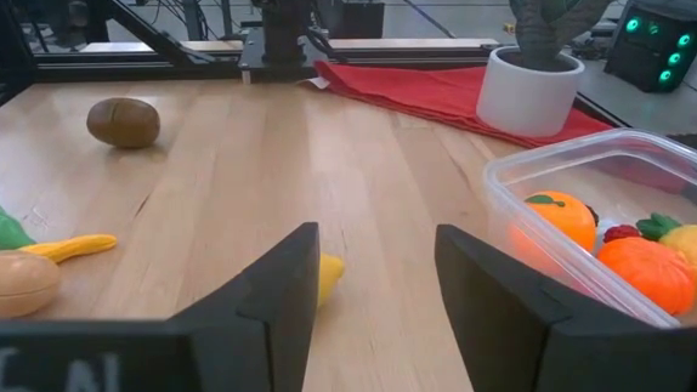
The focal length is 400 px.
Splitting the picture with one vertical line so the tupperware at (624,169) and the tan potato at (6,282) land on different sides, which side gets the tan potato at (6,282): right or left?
left

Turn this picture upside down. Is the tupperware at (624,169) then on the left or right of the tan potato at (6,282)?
left

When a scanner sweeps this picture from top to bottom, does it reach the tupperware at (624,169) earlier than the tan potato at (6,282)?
yes

